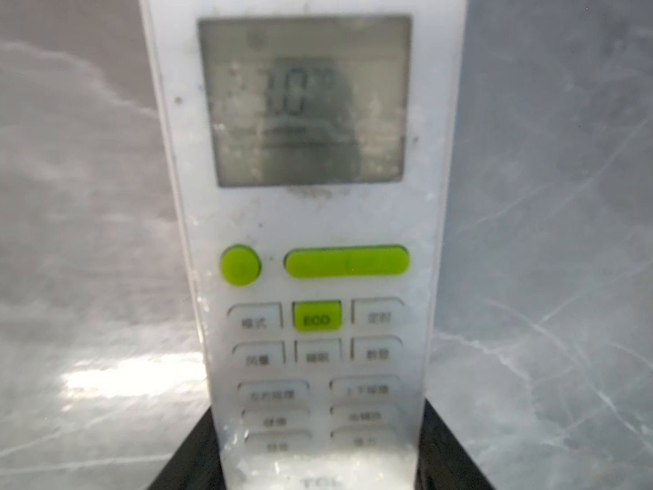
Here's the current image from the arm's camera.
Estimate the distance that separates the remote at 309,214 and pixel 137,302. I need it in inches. Taking depth into account, the remote at 309,214 and pixel 137,302 are 2.5 inches apart.
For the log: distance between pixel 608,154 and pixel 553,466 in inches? Going straight from pixel 608,154 to pixel 553,466 covers 5.0 inches.
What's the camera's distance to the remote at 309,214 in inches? The distance from the camera to the remote at 309,214 comes out to 2.4 inches.
